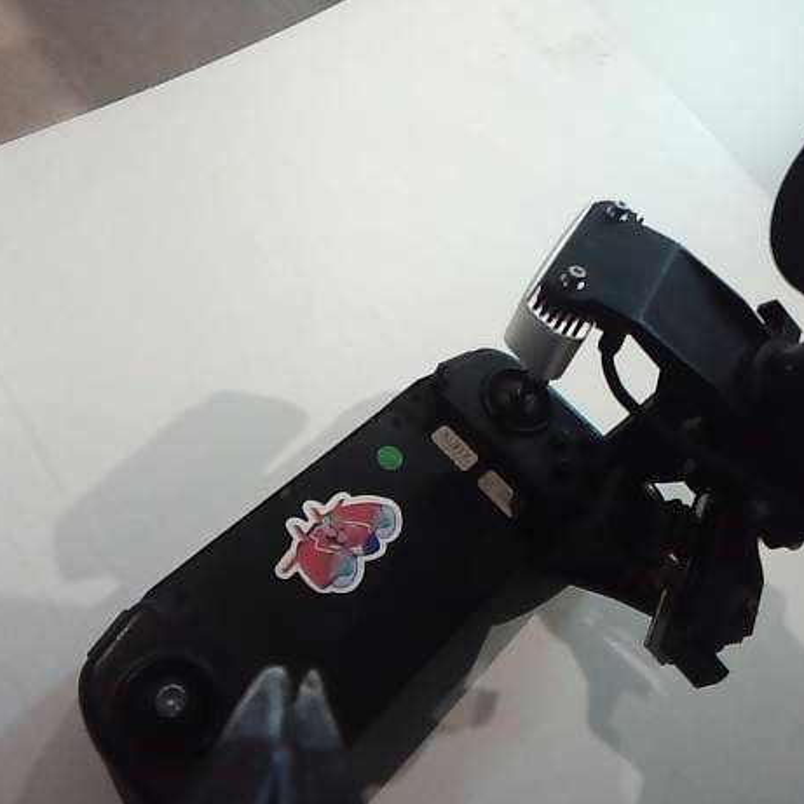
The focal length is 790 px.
The gripper's remaining advance to be level with the red-and-blue sticker is 0.165 metres.
